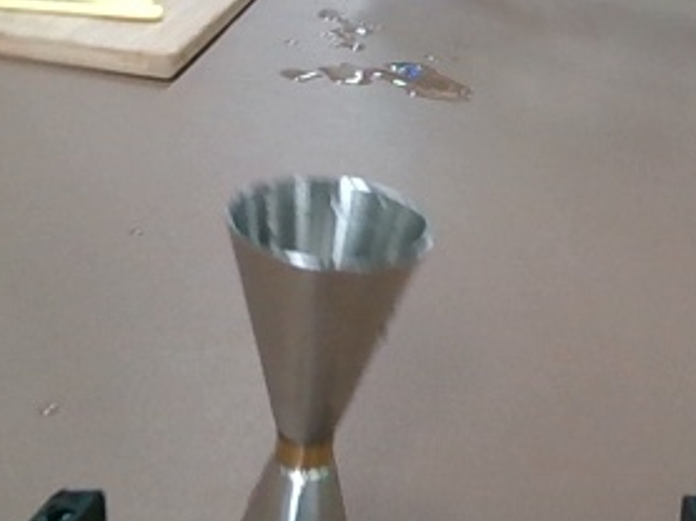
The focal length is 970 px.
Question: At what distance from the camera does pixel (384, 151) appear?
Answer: In camera coordinates, pixel (384, 151) has a depth of 58.7 centimeters.

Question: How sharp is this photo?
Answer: Slightly blurry and soft

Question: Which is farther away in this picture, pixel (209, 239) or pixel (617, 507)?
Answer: Comparing pixel (209, 239) with pixel (617, 507), the object at greater depth is pixel (209, 239).

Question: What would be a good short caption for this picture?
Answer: Metal jigger on a brown surface

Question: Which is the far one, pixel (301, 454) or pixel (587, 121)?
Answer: Of the two, pixel (301, 454) and pixel (587, 121), the farther is pixel (587, 121).

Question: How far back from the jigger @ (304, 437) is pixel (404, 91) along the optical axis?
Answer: Pixel (404, 91) is farther from the camera than the jigger @ (304, 437) by 44.8 centimeters.

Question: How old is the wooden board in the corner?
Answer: The photo doesn't show how old the board is, so I can't tell.

